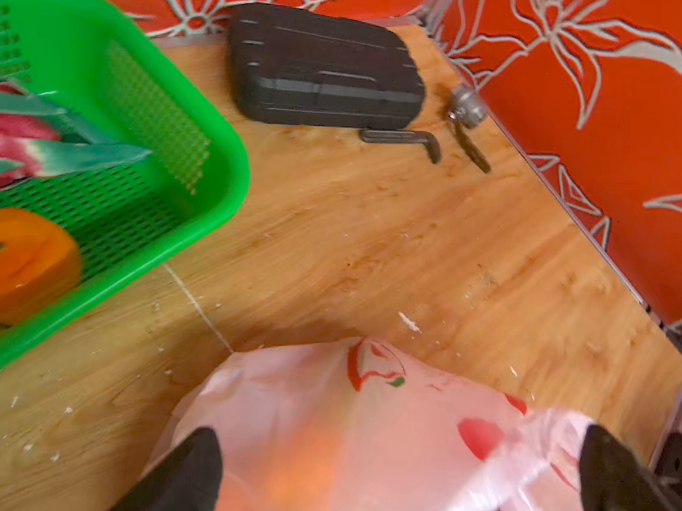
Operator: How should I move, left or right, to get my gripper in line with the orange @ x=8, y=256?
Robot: left
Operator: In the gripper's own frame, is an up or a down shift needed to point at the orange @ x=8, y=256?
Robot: down
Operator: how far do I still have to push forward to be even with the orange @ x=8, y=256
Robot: 17.7 centimeters
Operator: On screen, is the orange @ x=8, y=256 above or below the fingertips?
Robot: above
